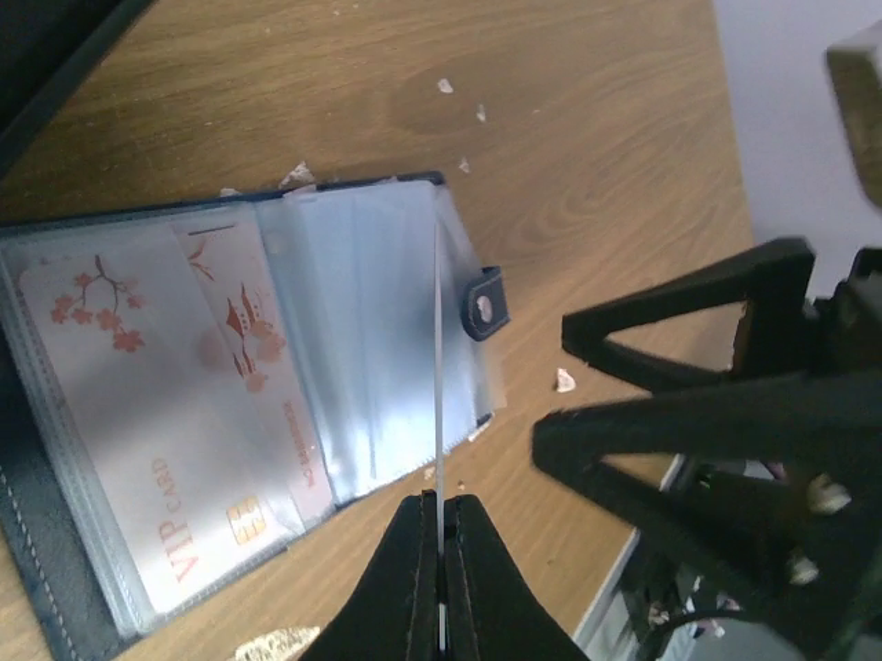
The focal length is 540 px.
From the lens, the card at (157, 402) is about 12.9 cm away.
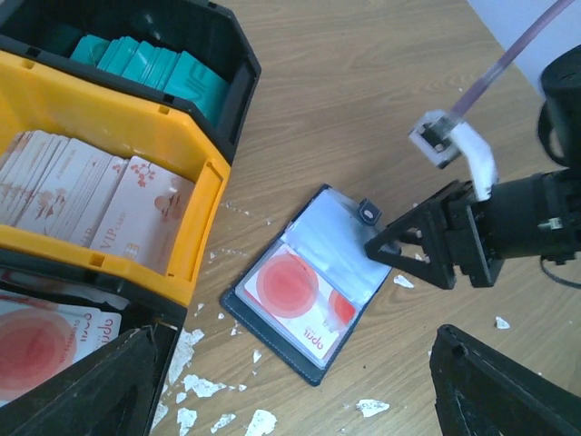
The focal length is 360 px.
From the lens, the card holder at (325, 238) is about 32.2 cm away.
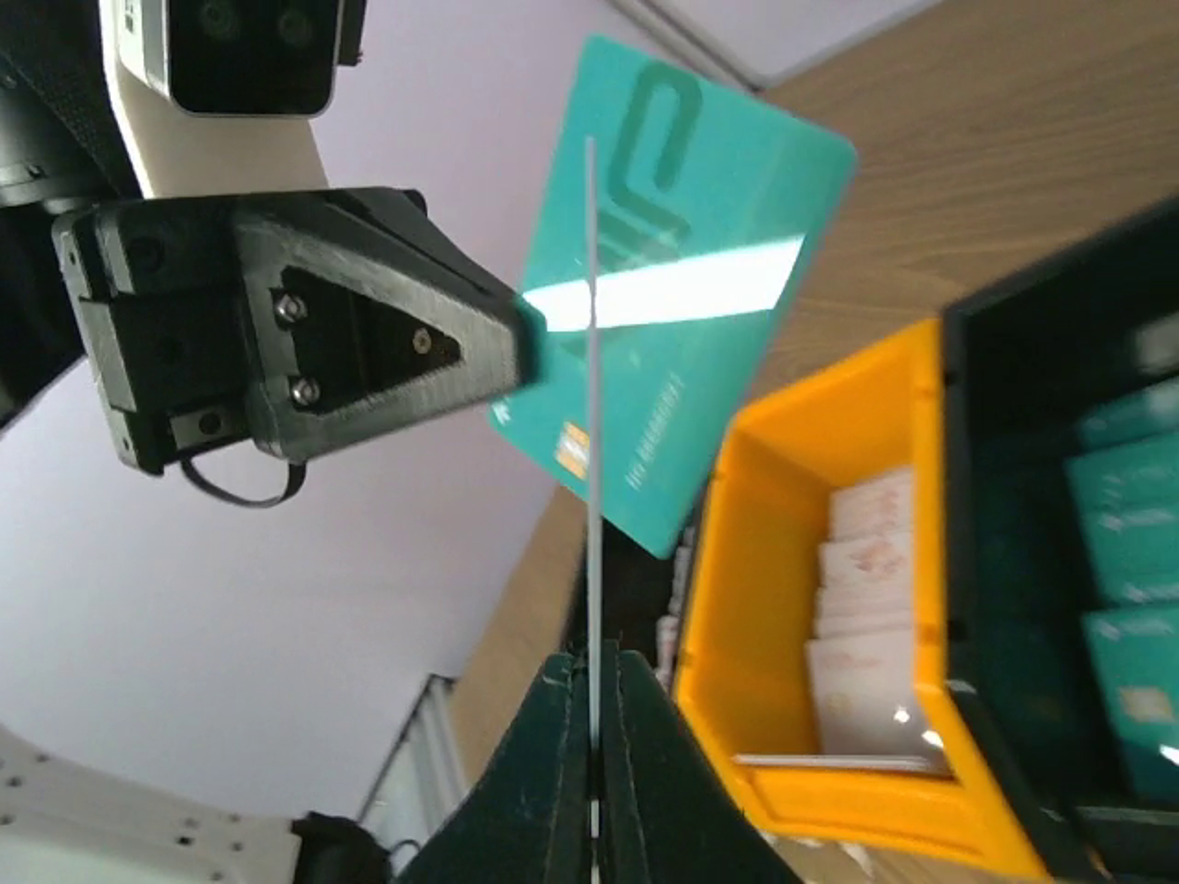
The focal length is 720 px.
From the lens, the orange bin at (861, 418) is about 31.5 cm away.
